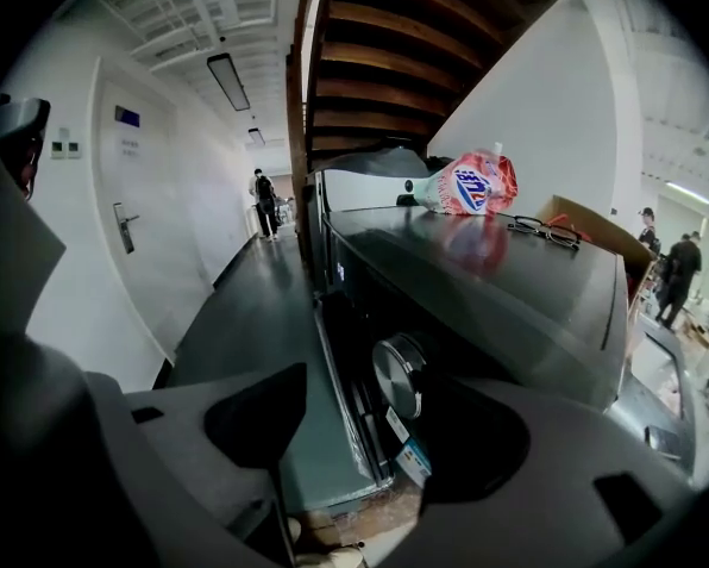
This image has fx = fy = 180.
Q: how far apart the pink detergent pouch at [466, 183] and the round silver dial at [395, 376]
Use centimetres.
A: 48 centimetres
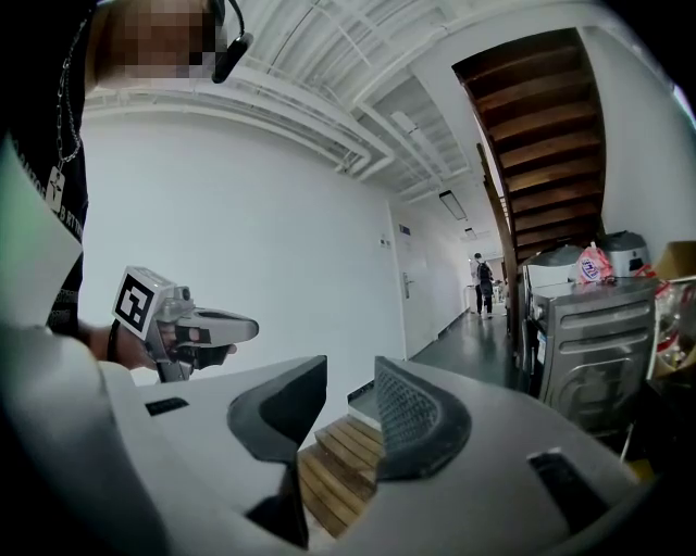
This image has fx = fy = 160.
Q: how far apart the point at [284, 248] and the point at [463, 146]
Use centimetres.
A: 213 centimetres
